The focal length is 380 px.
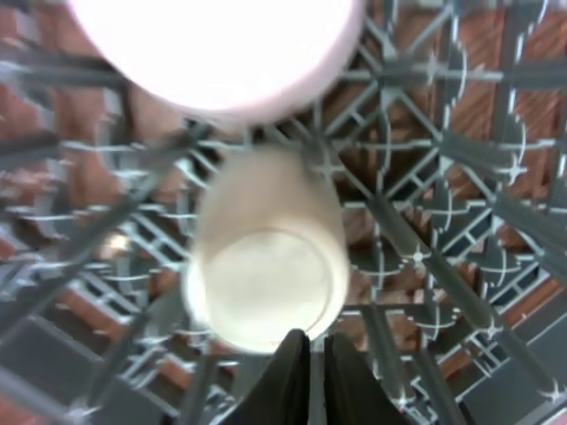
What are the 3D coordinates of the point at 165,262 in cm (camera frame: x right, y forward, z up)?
(-7.2, 24.4, -3.1)

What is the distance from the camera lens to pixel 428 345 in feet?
0.85

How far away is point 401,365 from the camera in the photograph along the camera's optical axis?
0.638 feet

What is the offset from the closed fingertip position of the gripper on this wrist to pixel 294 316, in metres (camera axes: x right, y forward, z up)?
(-0.004, 0.038, -0.002)

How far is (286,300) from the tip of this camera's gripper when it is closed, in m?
0.04

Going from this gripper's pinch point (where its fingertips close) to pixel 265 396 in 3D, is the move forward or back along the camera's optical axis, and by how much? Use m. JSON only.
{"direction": "back", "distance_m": 0.032}

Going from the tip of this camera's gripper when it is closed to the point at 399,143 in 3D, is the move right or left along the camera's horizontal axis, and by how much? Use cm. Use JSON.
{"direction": "right", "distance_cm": 5.8}

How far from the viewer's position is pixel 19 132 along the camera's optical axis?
0.24 metres

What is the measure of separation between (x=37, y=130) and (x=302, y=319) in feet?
0.66

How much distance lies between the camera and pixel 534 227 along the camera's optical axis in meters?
0.18

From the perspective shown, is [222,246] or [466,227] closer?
[222,246]

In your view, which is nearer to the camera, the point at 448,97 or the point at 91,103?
the point at 448,97

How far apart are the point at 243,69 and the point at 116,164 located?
0.11 m

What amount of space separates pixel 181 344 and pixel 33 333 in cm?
8.8

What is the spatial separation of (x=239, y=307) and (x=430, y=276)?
15.8 cm

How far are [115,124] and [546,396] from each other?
0.855 feet

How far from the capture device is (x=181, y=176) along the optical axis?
0.23 m

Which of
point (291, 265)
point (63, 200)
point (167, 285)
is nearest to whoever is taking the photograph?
point (291, 265)

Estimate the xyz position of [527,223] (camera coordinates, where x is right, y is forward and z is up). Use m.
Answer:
(0.127, 0.189, -0.006)

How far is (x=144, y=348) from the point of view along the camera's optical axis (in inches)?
10.58

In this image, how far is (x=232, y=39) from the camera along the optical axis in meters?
0.13

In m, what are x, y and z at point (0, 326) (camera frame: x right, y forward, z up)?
(-0.126, 0.181, -0.051)

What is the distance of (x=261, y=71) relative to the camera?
0.13 meters

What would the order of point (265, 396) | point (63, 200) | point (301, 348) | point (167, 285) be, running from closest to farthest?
point (265, 396)
point (301, 348)
point (63, 200)
point (167, 285)

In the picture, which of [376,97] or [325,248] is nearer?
[325,248]

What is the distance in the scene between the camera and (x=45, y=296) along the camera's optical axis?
0.21m

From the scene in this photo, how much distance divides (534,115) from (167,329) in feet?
0.78
